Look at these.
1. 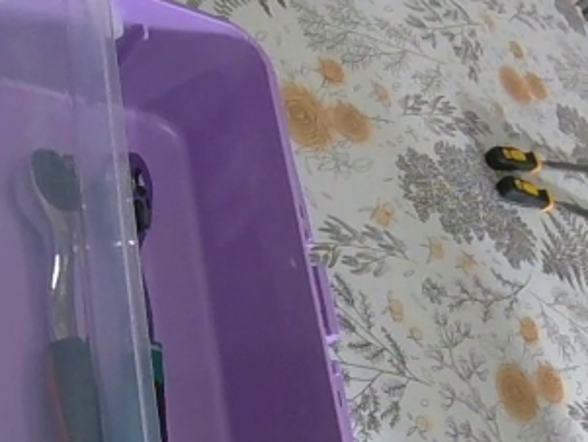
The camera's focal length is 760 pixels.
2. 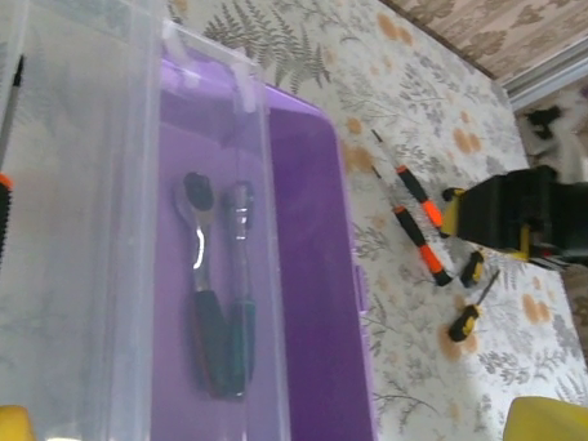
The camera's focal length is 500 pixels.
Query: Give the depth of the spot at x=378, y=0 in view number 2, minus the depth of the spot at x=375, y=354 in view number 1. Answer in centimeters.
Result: 26.4
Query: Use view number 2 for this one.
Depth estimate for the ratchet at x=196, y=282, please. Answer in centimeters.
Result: 32.2
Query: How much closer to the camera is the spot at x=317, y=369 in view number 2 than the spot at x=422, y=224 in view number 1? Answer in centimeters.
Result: 16.3
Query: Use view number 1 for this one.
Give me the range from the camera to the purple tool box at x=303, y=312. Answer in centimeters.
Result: 30.1
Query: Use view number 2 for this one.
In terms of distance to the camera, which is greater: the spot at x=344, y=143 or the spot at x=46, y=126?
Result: spot at x=344, y=143
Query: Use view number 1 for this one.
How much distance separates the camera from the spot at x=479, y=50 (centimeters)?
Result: 65.7
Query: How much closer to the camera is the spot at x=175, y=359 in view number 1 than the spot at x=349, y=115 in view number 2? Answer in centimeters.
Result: 20.0
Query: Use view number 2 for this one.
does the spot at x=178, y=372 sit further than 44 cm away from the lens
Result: No
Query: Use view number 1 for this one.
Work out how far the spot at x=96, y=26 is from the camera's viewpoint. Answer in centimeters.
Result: 26.4
